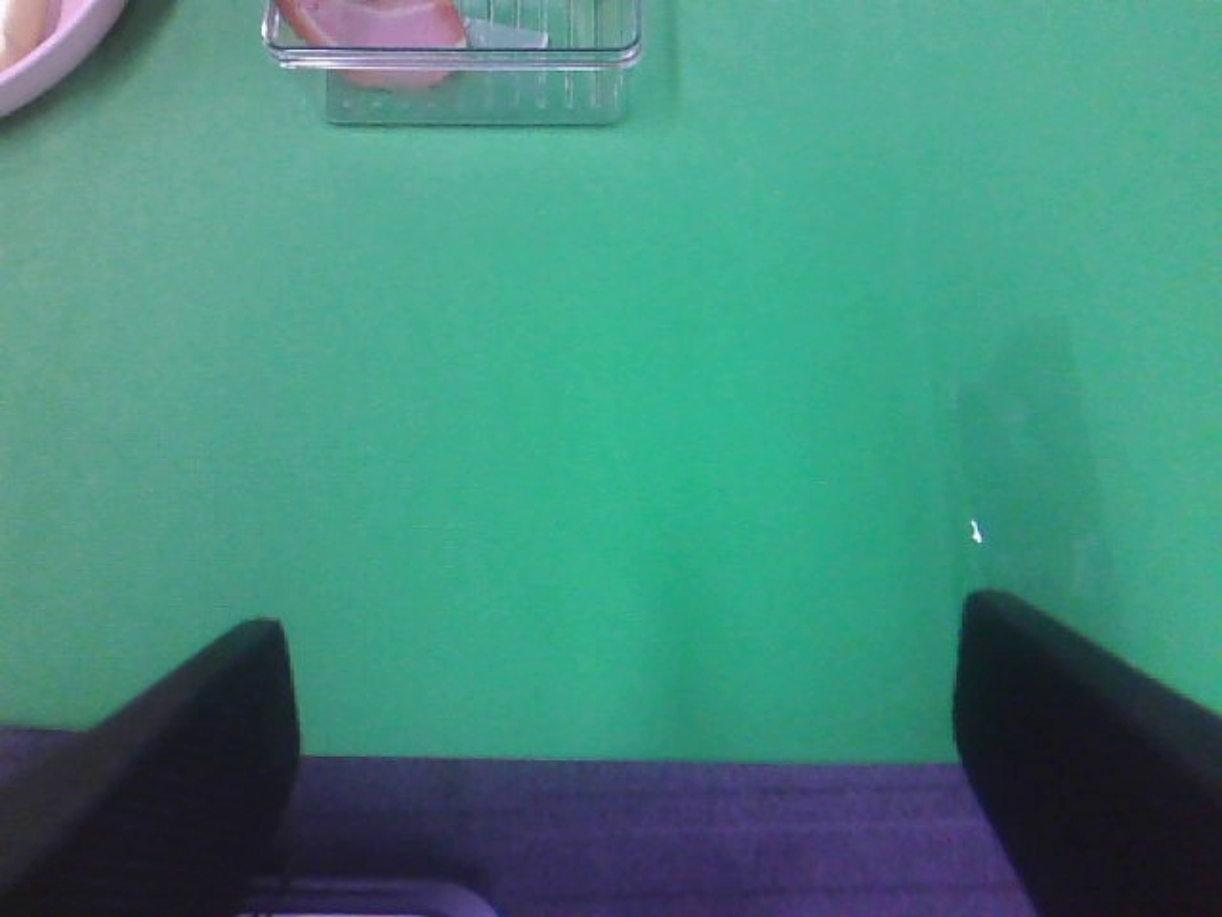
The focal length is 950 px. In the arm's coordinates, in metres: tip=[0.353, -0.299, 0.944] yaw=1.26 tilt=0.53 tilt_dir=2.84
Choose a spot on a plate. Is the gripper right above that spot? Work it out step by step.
Plate: at (20, 85)
Spot straight below the gripper: (599, 617)
Error right in the image ≈ -0.217 m
Error up in the image ≈ 0.196 m
Image right, in the arm's axes = (cos(yaw), sin(yaw)) = (cos(1.26), sin(1.26)) = (0.306, 0.952)
Image up, in the arm's axes = (-sin(yaw), cos(yaw)) = (-0.952, 0.306)
Move = error right × image right + error up × image up = -0.217 × (0.306, 0.952) + 0.196 × (-0.952, 0.306) = (-0.253, -0.147) m
Target = tip + move = (0.353, -0.299) + (-0.253, -0.147) = (0.100, -0.446) m
Length of the move = √((-0.253)² + (-0.147)²) = 0.293 m
Lined up (within 0.02 m)? 0.293 ≥ 0.02, so no
